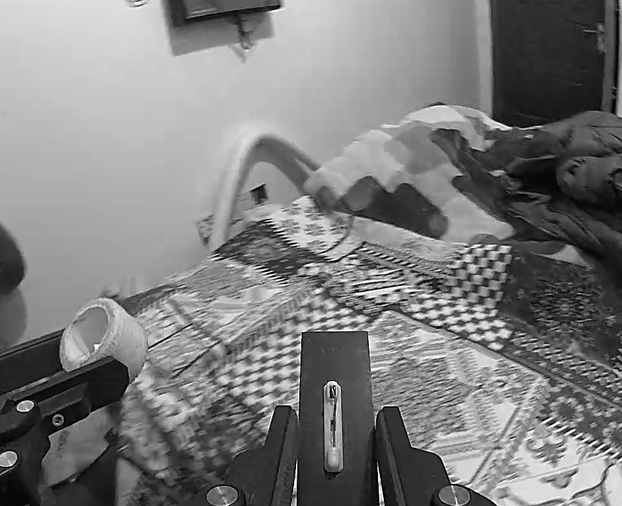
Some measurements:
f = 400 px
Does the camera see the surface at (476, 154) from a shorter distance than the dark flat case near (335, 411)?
No.
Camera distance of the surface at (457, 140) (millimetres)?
899 mm.
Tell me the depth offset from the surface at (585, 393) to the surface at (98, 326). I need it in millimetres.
-206 mm.
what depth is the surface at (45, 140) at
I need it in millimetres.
938 mm.
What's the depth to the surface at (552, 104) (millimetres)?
2274 mm.
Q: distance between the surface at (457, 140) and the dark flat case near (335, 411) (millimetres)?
911 mm.
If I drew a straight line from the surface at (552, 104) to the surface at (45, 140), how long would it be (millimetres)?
2817 mm.
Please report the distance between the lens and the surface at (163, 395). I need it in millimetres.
440 mm.
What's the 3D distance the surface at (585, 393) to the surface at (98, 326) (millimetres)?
477 mm.
